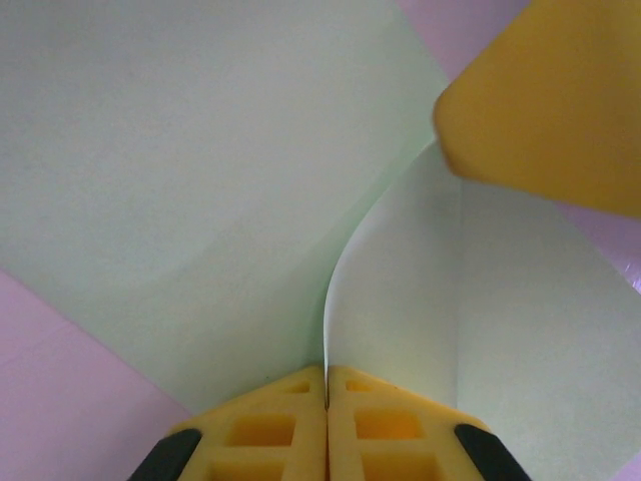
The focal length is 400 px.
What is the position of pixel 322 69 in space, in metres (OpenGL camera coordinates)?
(0.000, 0.039, -0.089)

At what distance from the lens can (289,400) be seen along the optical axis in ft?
0.243

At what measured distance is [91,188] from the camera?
0.076 meters

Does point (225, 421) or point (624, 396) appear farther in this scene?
point (624, 396)

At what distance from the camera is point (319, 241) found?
0.092 metres

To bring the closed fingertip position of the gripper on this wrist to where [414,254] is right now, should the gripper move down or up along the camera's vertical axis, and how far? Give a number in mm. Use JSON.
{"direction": "up", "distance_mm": 31}

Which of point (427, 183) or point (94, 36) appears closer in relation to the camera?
point (94, 36)

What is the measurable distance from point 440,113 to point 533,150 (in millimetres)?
19

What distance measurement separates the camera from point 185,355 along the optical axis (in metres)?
0.084

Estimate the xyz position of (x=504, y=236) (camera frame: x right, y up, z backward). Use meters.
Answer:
(0.051, 0.001, -0.109)

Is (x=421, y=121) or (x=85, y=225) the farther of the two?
(x=421, y=121)

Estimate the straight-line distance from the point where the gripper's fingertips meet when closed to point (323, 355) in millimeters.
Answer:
7

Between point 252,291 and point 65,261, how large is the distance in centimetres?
3.7

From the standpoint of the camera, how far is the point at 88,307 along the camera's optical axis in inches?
3.03

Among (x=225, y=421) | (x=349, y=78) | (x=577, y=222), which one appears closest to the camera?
(x=225, y=421)

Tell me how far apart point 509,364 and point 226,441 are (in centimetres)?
8.8

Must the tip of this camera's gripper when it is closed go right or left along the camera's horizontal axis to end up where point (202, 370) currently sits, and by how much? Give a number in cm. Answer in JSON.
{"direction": "left", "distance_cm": 2.7}

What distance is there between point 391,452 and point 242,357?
0.136 feet

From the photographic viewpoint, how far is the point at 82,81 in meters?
0.073

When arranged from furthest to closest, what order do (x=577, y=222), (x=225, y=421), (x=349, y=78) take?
(x=577, y=222)
(x=349, y=78)
(x=225, y=421)

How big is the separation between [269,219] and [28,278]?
0.047m

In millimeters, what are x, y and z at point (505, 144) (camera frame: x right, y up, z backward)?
(28, 15, -60)

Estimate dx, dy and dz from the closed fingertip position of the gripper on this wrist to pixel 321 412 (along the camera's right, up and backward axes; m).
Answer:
(-0.002, 0.004, 0.024)

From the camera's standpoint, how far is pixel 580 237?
0.395 ft

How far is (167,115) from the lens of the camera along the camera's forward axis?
79 millimetres

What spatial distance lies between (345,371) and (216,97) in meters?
0.065

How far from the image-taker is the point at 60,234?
0.074 m
